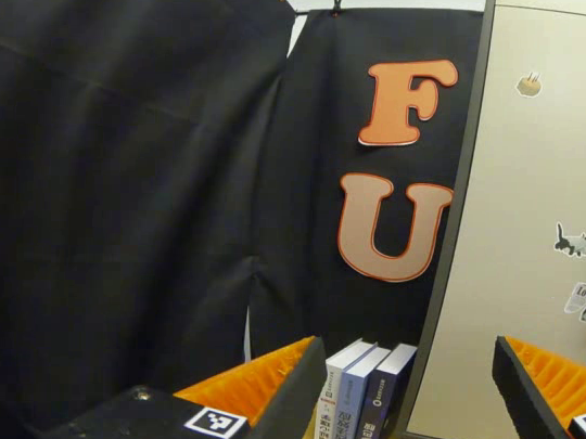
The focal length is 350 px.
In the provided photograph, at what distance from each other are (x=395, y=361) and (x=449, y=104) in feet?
2.511

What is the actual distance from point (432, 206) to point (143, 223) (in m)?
0.733

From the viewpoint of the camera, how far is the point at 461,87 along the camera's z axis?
816 mm

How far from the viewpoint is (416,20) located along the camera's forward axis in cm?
86.8

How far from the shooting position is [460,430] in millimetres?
380

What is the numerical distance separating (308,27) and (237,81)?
0.410 meters

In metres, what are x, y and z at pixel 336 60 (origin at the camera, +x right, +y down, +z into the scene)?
(0.111, -0.567, 0.988)

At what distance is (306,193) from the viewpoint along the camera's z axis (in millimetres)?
1029

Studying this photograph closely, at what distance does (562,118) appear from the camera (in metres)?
0.325

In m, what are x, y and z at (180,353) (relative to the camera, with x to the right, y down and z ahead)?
(-0.321, 0.394, 0.820)

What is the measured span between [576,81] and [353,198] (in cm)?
71.2

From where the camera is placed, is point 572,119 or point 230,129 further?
point 230,129

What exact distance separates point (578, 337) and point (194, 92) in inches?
34.96

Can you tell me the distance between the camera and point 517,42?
360 millimetres

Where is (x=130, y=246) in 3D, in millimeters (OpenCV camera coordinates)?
(-351, 74, 682)

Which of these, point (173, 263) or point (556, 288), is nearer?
point (556, 288)

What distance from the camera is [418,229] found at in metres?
0.919

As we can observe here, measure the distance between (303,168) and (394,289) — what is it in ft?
1.588

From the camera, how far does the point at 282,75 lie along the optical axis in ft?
3.243

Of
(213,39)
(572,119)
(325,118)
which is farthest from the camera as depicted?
(325,118)

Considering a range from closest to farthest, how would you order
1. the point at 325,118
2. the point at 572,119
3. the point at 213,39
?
the point at 572,119
the point at 213,39
the point at 325,118

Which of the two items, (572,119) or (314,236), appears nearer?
(572,119)

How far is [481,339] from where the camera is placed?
1.227 feet
